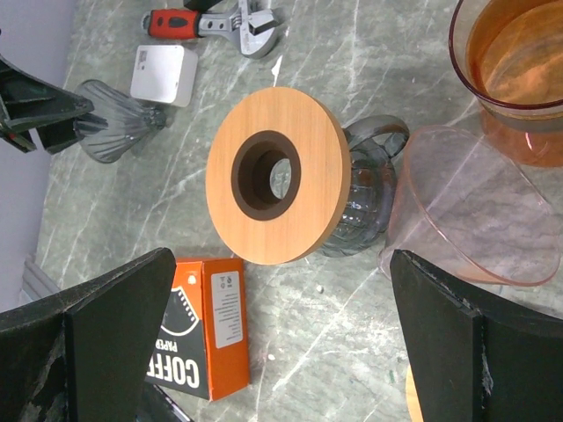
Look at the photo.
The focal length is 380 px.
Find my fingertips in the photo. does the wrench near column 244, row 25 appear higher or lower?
Higher
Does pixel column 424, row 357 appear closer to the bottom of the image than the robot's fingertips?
Yes
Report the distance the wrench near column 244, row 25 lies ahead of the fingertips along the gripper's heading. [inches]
12.8 in
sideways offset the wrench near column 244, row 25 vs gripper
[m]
Left 0.051 m
